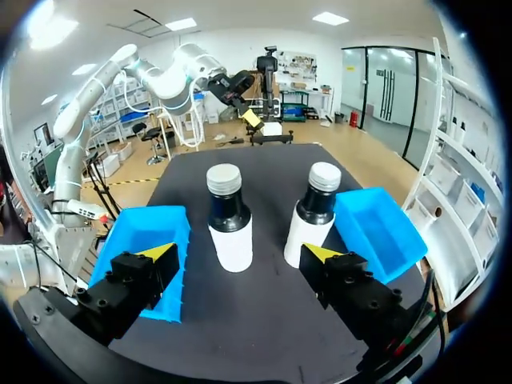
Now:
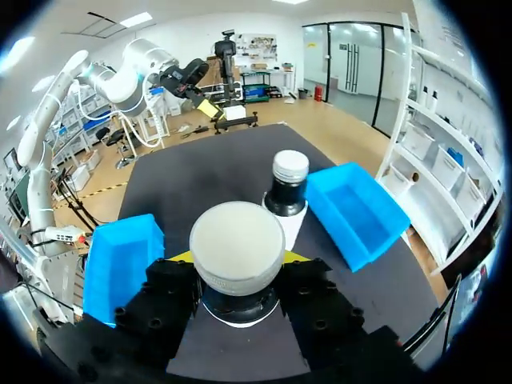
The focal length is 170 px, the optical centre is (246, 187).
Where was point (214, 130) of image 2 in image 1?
[249, 143]
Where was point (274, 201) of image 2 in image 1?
[305, 208]
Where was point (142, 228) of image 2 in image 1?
[171, 218]
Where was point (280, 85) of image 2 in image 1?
[317, 106]
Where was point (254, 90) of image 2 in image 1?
[291, 109]
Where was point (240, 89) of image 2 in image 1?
[278, 106]
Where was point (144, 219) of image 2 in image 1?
[175, 210]
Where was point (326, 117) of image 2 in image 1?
[359, 143]
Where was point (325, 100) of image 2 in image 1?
[359, 126]
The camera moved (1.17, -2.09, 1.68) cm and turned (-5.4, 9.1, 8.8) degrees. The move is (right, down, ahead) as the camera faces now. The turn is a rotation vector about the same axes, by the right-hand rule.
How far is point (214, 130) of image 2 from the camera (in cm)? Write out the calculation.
Match in image 1: (249, 143)
Lens distortion: small
With the camera's turn undone = (249, 143) rotated by (5.4, -9.1, -8.8) degrees = (213, 127)
Disparity in y = 127 - 130 = -3 px, too small to triangulate
Depth by eye ≈ 249.8 cm
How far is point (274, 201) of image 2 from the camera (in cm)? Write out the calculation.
Match in image 1: (305, 208)
Lens distortion: small
With the camera's turn undone = (305, 208) rotated by (5.4, -9.1, -8.8) degrees = (277, 185)
Disparity in y = 185 - 201 = -16 px
Pixels from centre = 185 - 187 = -2 px
Depth = (focal length * move down - pixels from centre * move ahead) / disparity = (170 * (-2.09) - (-2) * 1.68) / (-16) = (-355.3 - (-3.36)) / (-16) = -351.94 / (-16) = 22.0 cm
